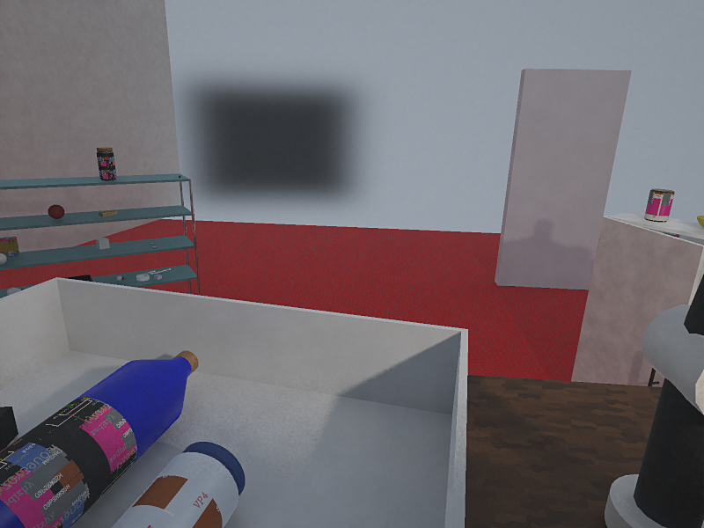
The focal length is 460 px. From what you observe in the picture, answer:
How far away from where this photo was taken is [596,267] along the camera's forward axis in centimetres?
175.6

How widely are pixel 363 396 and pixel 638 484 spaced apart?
0.31 m

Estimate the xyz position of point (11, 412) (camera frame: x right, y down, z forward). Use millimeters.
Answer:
(-381, 166, 511)

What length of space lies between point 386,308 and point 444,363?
2.37m

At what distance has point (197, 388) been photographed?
0.62 m

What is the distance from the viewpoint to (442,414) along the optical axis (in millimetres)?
577

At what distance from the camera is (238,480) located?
0.41 metres

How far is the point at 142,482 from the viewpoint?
459 mm

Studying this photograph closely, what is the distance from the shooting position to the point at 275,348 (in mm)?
614

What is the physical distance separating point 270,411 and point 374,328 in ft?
0.55

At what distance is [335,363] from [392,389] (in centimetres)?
8.0

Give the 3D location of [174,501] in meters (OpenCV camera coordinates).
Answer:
(-0.136, 0.182, 0.351)

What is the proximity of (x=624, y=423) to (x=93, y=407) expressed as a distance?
609mm

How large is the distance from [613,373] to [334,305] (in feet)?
5.45

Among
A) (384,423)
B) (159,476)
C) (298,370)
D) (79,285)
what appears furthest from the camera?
(79,285)

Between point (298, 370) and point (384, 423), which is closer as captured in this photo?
point (384, 423)

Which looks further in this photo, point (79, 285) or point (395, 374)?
point (79, 285)

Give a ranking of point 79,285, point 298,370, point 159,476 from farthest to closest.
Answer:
point 79,285 > point 298,370 > point 159,476

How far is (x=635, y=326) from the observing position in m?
1.57

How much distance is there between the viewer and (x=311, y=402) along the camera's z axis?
59.5 cm

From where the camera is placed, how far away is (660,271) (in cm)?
146.7

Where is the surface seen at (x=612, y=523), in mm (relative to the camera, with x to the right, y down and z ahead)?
(236, 235, 413)
